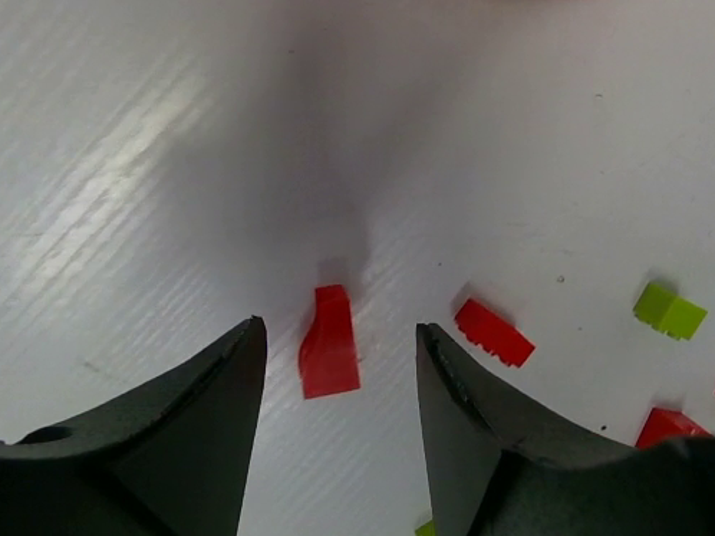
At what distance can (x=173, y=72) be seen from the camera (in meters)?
0.160

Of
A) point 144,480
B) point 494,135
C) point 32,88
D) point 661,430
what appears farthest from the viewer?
point 661,430

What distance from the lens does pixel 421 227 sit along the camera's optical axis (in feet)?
0.617

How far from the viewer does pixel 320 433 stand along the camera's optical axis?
0.204 meters

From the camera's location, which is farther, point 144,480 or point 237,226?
point 237,226

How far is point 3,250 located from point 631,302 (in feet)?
0.707

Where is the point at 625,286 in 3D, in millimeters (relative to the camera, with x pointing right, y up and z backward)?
(101, -7, -211)

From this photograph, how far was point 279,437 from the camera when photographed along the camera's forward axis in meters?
0.202

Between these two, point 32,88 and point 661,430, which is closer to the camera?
point 32,88

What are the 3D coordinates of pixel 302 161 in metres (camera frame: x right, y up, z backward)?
(-0.017, 0.033, -0.174)

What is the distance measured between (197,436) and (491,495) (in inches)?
1.92

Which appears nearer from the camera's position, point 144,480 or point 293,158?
point 144,480

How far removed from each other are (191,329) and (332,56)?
9.7cm

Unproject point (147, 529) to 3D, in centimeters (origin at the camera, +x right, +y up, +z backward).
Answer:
(-2.7, -3.3, -7.1)

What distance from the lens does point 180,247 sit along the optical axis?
6.90 inches

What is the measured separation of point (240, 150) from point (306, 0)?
4.7 cm

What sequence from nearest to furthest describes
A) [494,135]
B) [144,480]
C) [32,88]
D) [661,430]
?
[144,480], [32,88], [494,135], [661,430]

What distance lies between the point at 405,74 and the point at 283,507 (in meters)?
0.161

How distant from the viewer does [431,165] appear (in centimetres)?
18.2

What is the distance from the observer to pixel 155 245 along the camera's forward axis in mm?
173

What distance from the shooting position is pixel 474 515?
0.074 meters

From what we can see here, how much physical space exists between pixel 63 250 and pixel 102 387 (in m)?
0.047

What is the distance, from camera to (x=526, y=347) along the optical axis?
0.630 feet
